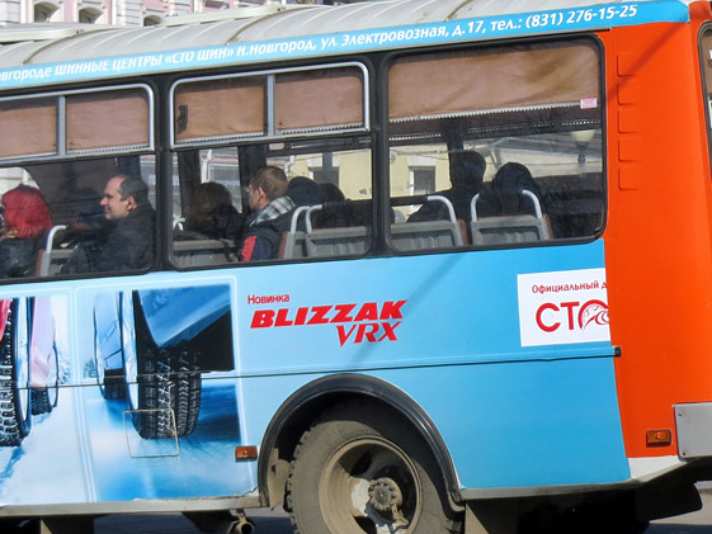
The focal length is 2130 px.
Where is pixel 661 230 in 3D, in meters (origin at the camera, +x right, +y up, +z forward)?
(1.34, 0.16, 9.42)

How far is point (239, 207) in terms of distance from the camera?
1054cm

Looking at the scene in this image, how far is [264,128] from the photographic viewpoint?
1049 centimetres

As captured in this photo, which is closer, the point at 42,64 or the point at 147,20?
the point at 42,64

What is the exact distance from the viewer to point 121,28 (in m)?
11.5

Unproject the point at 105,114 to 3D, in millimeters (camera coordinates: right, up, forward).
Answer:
(-1294, 789, 10966)

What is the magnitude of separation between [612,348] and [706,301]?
0.47 metres

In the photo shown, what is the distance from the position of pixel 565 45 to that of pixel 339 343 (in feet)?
5.86

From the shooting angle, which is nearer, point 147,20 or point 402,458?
point 402,458

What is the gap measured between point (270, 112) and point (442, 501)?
2.09 meters

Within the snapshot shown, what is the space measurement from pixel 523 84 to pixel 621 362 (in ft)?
4.44

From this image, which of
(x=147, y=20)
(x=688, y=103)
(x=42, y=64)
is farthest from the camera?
(x=147, y=20)

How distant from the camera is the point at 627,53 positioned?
9564mm

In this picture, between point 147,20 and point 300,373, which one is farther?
point 147,20

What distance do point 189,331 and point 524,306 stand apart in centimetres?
186

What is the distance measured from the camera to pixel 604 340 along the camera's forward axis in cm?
953

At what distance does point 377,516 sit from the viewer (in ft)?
33.8

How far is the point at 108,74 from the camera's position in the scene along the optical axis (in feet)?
36.0

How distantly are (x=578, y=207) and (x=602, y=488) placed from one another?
1265 millimetres

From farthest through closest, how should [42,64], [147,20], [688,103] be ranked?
[147,20] > [42,64] > [688,103]

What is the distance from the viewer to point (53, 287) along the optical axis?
36.3 feet

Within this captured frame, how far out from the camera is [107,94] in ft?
36.0

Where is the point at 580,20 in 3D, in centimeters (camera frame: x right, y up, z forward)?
(102, 111, 968)
